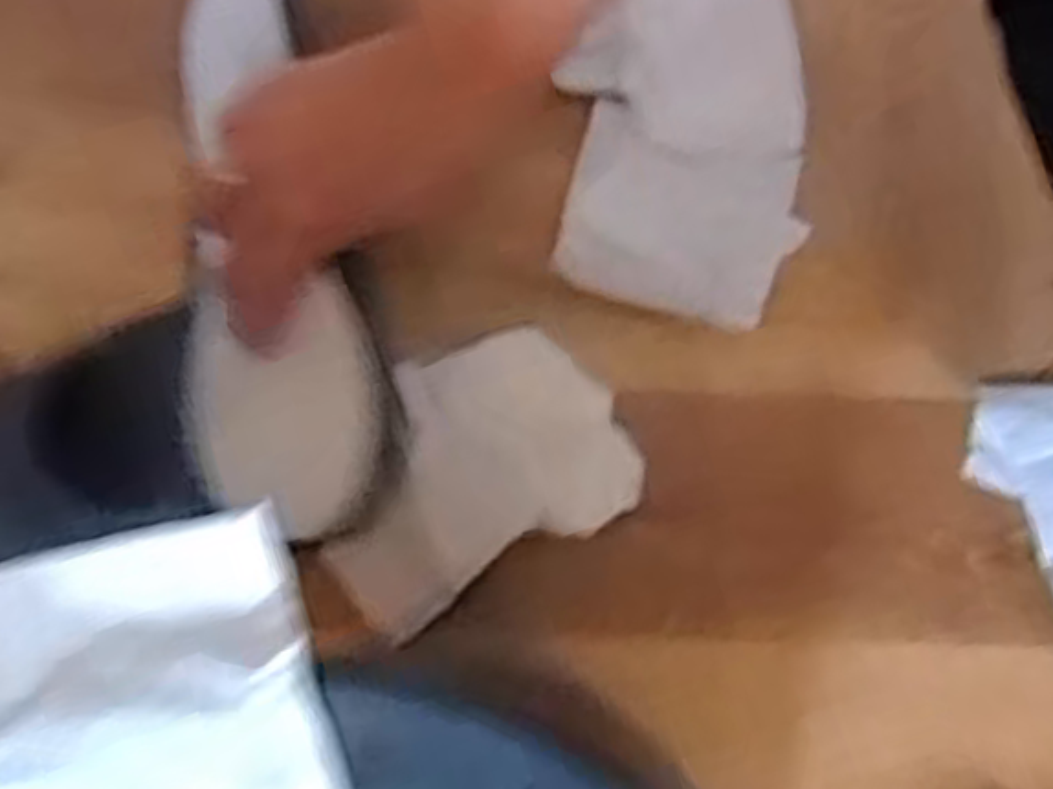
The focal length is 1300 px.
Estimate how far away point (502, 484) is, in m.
0.548
